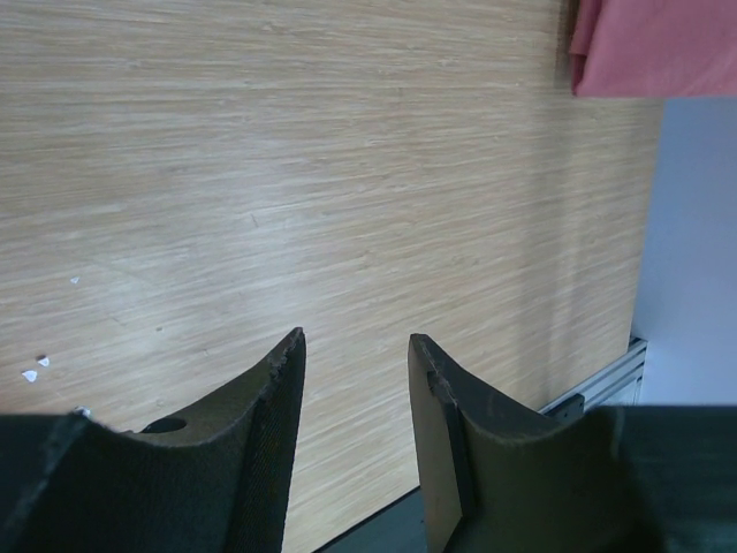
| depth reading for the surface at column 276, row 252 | 33.9cm |
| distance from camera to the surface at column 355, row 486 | 45.0cm |
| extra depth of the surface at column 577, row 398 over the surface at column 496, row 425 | 61.6cm |
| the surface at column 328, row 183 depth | 35.1cm |
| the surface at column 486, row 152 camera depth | 44.6cm |
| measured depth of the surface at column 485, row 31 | 40.8cm |
